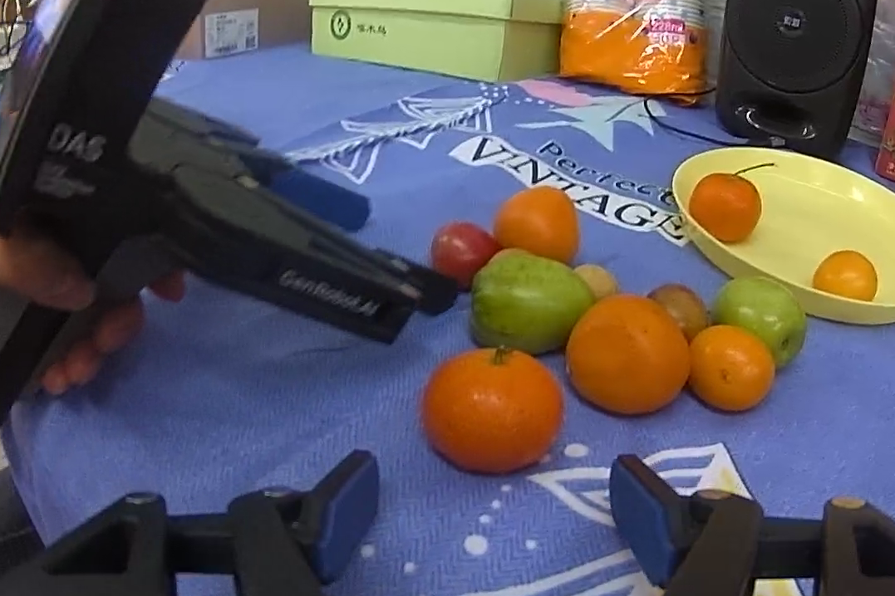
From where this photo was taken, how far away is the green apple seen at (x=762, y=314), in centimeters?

23 cm

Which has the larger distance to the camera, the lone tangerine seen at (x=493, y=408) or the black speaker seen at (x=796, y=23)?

the black speaker

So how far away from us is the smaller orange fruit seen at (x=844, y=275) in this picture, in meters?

0.27 m

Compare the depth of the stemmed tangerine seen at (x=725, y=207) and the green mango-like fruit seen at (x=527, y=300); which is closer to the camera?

the green mango-like fruit

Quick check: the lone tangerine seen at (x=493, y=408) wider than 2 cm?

yes

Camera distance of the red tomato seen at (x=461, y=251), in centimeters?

27 cm

